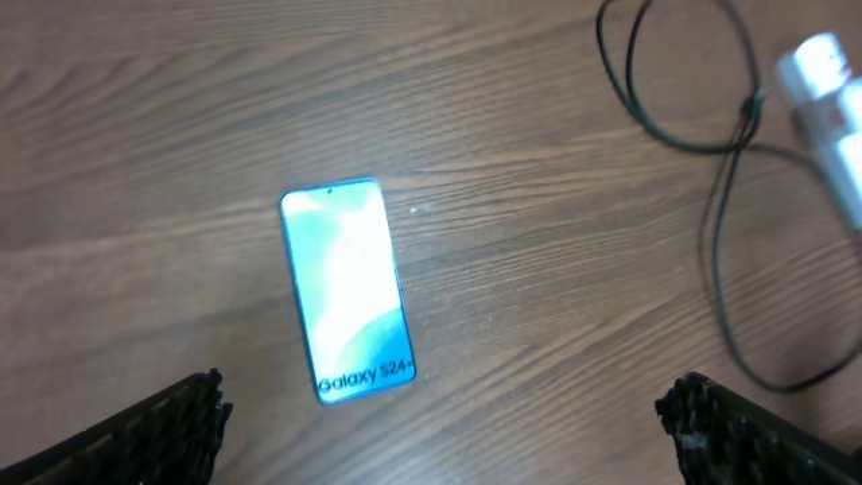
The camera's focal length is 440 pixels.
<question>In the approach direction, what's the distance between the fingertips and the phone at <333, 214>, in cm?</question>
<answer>Around 23.7 cm forward.</answer>
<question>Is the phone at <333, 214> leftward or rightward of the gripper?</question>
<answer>Left, as far as I can tell.</answer>
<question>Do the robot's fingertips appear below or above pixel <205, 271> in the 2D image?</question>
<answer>The robot's fingertips appear below pixel <205, 271> in the 2D image.</answer>
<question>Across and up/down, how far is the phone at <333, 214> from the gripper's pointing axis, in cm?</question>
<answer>Move 7.5 cm left and 5.5 cm down.</answer>
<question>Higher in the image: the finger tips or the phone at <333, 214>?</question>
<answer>In the image, the phone at <333, 214> appears higher than the finger tips.</answer>
